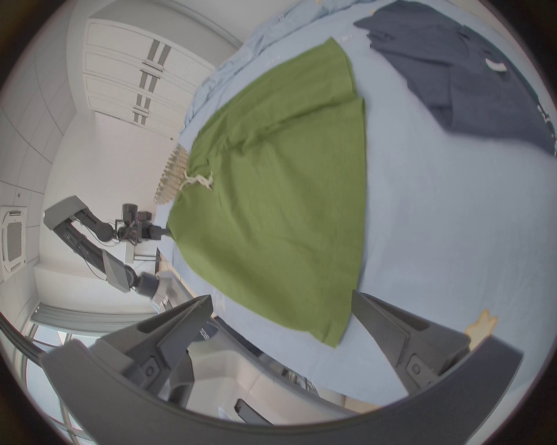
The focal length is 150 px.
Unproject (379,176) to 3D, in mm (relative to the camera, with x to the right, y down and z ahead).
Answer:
(93, -42, 118)

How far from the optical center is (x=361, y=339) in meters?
0.102

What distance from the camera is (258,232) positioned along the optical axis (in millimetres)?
196

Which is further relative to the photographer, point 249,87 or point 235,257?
point 249,87

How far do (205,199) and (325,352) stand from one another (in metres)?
0.348

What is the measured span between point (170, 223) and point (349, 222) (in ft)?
1.412

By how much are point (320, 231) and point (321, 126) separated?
0.414 ft

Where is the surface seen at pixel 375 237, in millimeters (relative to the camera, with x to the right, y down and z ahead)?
(82, 13, 112)

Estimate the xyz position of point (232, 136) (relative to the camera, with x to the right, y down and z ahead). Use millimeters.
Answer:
(-84, -162, 251)

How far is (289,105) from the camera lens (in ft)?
0.559

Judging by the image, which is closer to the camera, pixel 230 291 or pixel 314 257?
pixel 314 257

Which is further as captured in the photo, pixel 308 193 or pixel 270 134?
pixel 270 134

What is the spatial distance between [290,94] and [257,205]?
166 mm

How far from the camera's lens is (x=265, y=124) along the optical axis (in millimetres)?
208

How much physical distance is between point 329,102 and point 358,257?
173 mm

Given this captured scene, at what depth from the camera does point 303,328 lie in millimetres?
124

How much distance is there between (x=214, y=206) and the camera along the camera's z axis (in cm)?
28.5

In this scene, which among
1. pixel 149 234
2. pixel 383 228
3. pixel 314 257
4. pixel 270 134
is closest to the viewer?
pixel 383 228

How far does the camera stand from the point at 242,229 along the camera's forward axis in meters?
0.214

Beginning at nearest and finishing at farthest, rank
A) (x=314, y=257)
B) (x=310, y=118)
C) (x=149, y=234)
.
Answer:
(x=314, y=257) → (x=310, y=118) → (x=149, y=234)

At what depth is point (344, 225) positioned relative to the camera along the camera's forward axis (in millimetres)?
129

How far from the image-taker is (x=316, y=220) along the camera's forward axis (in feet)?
0.484

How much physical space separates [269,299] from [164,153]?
10.025 feet
